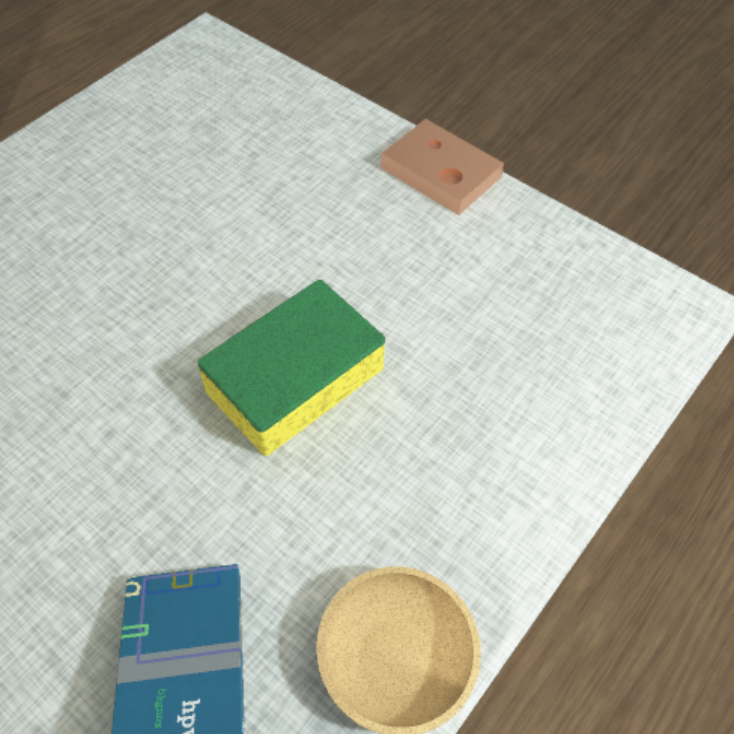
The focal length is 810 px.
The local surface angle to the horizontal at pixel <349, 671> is 28 deg.
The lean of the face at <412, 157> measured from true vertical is 90 deg.
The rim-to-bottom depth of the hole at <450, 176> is 0.006 m.
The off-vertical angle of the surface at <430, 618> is 62 deg.
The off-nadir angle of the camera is 33 deg.
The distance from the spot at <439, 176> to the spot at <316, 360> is 0.217 m.
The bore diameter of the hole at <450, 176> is 0.019 m.
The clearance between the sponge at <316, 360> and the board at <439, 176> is 0.141 m.
